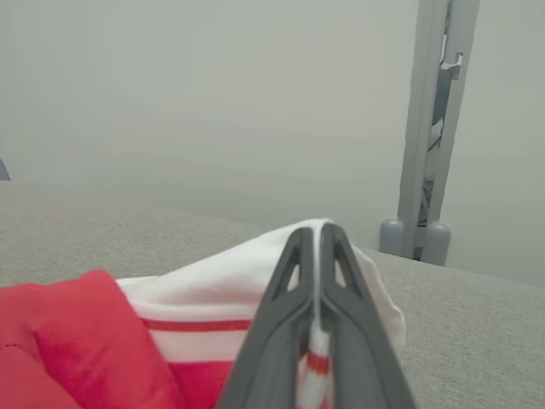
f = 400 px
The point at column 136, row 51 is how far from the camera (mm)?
701mm
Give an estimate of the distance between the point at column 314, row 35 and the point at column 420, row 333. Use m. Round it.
0.44m
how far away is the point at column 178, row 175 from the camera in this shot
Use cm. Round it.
80cm
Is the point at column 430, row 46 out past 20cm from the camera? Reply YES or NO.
YES
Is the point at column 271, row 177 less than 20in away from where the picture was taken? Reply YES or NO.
NO
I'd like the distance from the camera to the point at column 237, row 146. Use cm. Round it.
70cm
